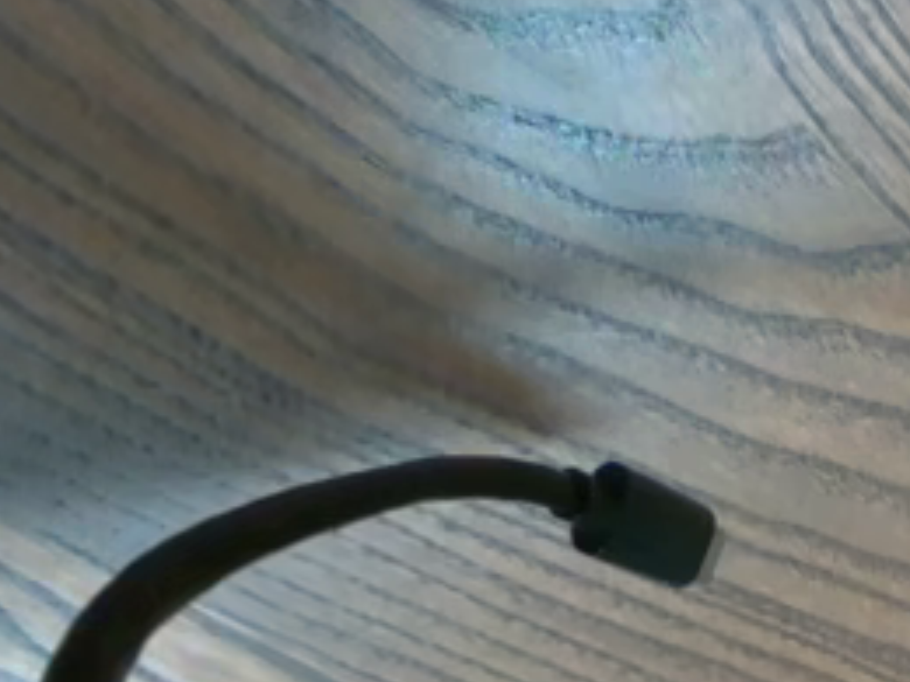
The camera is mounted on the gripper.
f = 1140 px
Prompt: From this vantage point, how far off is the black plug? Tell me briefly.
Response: Looks like 20.1 centimeters.

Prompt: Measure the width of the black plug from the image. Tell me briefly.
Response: Looks like 1.7 centimeters.

